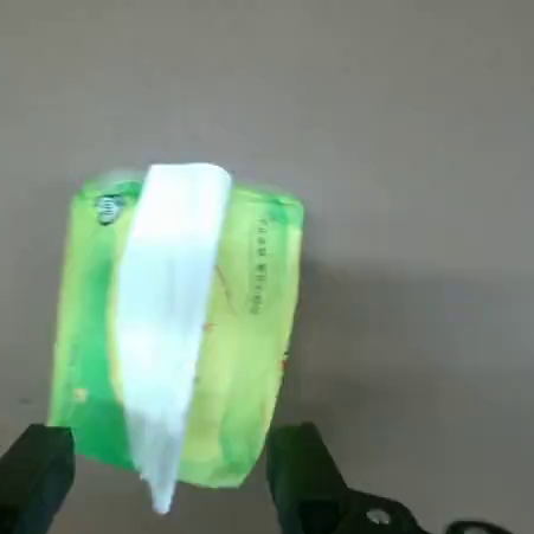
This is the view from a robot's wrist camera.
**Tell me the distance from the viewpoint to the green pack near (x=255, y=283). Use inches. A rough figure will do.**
8 in.

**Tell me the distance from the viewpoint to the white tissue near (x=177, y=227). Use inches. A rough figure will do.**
7 in.

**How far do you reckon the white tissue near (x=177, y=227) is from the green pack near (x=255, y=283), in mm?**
Somewhere around 42 mm.

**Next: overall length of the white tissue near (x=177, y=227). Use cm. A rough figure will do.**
That's around 12 cm.

